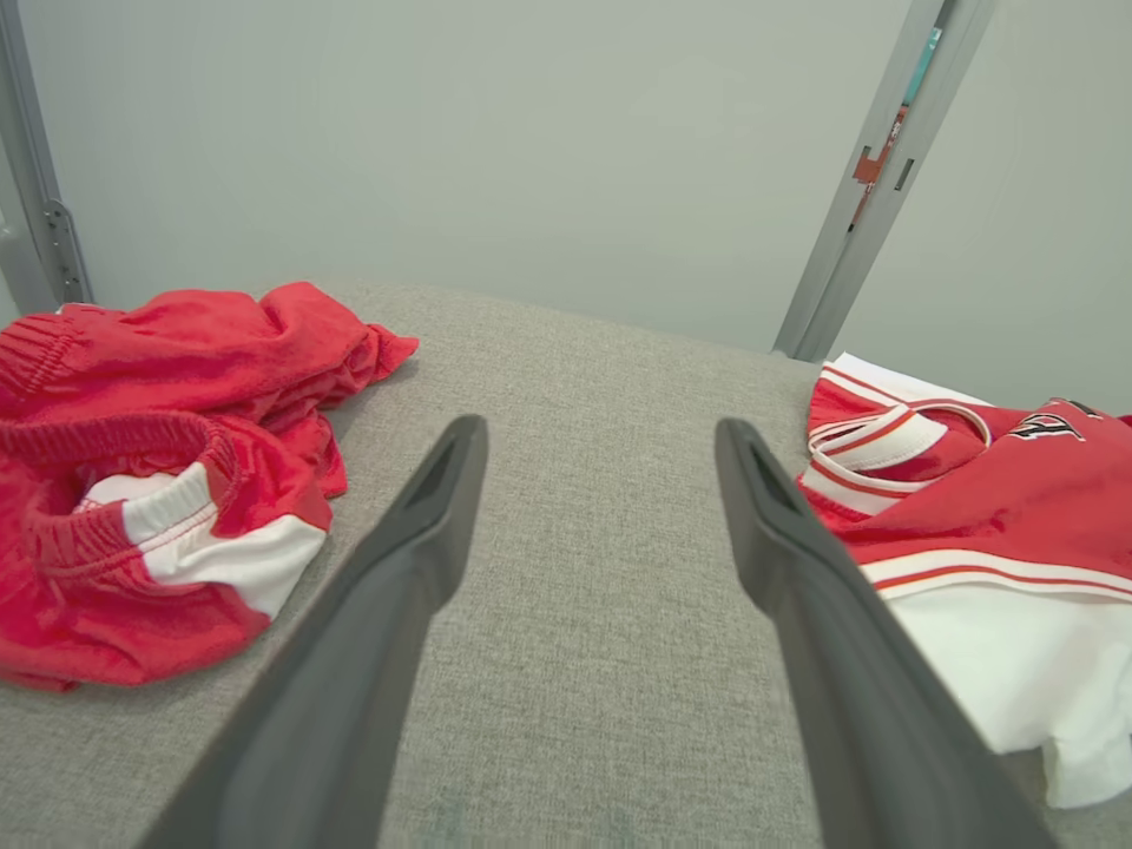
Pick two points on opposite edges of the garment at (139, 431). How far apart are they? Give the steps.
True size ≈ 14.2 cm
Edge pixels: (6, 678), (214, 293)
Size in pixels = √((214 − 6)² + (678 − 293)²) = 438 px
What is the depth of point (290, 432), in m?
0.23
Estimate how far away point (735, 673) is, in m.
0.20
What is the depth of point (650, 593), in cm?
22.6
